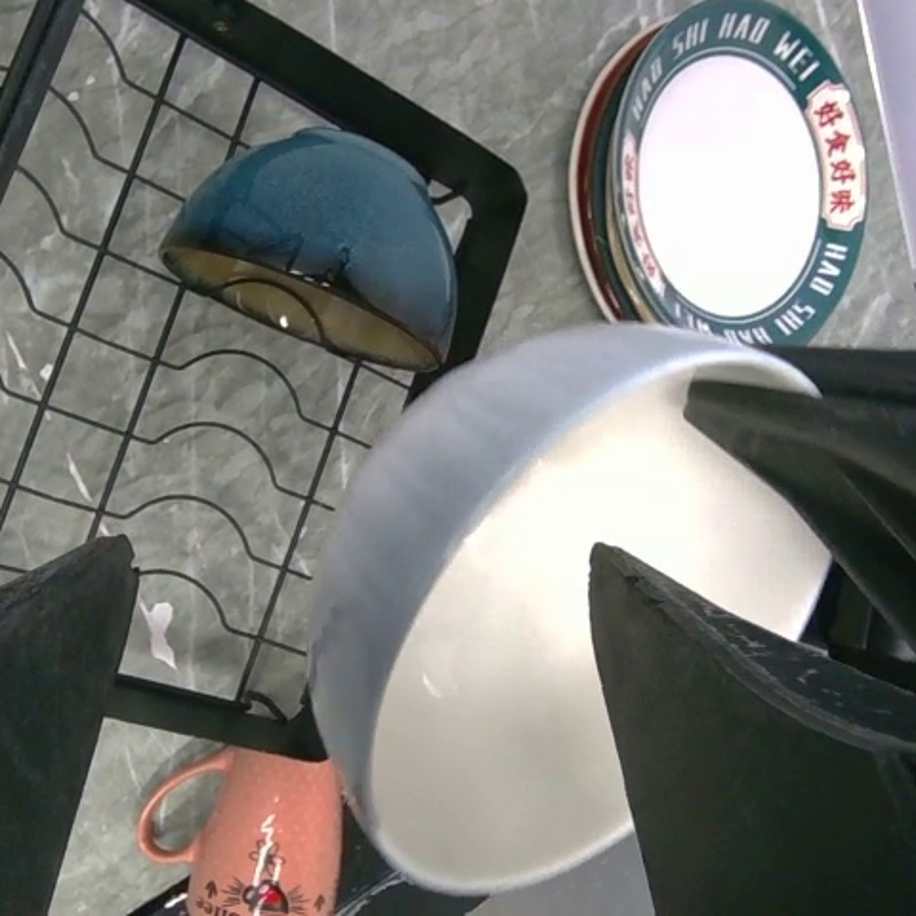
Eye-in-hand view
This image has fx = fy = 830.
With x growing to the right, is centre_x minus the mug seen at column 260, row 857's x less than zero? No.
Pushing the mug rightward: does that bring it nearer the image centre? Yes.
